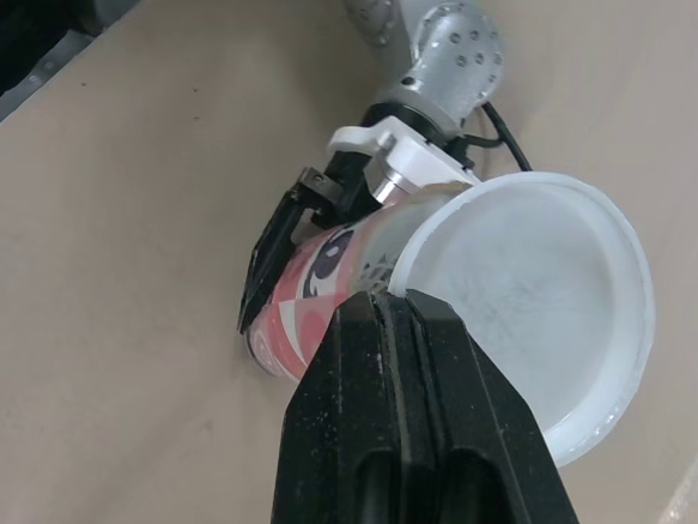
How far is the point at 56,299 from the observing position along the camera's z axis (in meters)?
0.217

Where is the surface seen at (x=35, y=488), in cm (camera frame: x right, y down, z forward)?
(-13.9, 10.0, 20.6)

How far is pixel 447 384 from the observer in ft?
0.213

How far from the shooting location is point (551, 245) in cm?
11.3

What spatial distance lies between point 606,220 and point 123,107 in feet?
0.744

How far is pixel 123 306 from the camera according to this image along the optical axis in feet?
0.745

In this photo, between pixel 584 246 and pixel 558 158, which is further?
pixel 558 158

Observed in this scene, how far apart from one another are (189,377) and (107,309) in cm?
5.1

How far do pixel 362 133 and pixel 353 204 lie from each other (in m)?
0.033

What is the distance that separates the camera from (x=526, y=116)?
1.064ft

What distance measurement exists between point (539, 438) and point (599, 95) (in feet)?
1.219

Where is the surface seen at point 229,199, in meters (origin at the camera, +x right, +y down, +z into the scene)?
(-0.064, -0.033, 0.249)

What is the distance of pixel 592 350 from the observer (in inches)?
4.61

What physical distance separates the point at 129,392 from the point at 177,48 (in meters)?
0.179

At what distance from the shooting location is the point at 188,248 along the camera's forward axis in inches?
9.46

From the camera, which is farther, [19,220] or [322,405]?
[19,220]

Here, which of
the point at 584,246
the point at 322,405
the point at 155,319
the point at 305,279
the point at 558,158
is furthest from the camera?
the point at 558,158

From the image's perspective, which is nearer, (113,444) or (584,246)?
(584,246)

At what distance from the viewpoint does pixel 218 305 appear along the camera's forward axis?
0.798ft

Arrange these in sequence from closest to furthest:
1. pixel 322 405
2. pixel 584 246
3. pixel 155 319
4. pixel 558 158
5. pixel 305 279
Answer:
1. pixel 322 405
2. pixel 584 246
3. pixel 305 279
4. pixel 155 319
5. pixel 558 158

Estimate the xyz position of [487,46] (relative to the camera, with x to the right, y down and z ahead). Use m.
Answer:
(0.074, -0.114, 0.247)

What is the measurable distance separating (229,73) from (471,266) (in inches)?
7.94

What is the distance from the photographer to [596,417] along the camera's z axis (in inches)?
4.47
